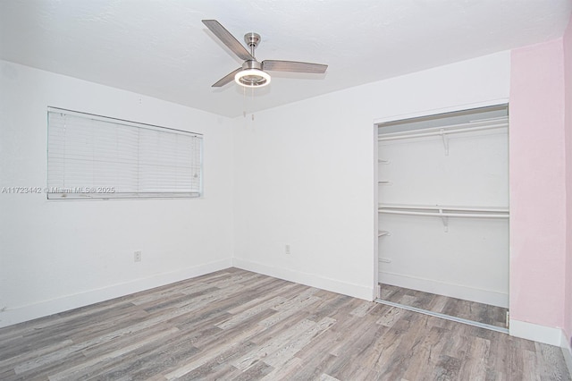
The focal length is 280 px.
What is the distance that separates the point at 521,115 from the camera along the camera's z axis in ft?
7.98

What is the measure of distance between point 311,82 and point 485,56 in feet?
5.46

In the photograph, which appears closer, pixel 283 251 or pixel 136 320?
pixel 136 320

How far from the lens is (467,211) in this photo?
3373 millimetres

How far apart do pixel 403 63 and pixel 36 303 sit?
171 inches

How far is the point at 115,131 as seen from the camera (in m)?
3.45

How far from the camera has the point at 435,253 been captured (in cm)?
366

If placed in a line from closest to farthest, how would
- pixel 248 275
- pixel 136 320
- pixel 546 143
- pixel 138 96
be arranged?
pixel 546 143
pixel 136 320
pixel 138 96
pixel 248 275

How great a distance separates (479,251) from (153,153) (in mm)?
4270

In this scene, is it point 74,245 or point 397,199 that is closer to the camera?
point 74,245

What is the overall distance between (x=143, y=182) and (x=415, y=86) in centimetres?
345

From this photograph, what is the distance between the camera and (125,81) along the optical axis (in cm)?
320

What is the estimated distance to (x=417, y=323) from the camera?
8.99 ft

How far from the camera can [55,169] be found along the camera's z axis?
9.82 feet

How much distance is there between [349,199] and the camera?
3471mm

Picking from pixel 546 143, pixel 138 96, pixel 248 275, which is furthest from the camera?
pixel 248 275

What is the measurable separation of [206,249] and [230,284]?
2.65 ft

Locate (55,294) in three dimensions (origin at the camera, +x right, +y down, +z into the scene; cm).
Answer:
(-240, 109, 296)

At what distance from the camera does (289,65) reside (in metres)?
2.14

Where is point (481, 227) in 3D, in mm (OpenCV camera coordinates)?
(2298, 436, 3342)

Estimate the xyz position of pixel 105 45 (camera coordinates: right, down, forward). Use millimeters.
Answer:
(-1529, -1227, 2398)

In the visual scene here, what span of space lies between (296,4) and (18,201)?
3.09m

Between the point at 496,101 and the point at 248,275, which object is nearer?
the point at 496,101
